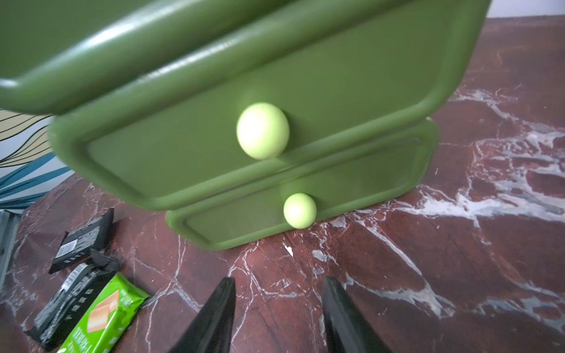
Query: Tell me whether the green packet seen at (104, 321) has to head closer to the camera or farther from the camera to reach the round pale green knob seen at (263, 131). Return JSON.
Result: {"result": "closer"}
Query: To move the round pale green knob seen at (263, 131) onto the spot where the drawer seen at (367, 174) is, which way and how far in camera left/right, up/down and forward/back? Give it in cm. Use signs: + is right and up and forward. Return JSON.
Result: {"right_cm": 7.0, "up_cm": -1.8, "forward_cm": 5.4}
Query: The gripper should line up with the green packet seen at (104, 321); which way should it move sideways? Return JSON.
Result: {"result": "left"}
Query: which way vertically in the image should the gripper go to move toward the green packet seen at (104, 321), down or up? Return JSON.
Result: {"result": "down"}
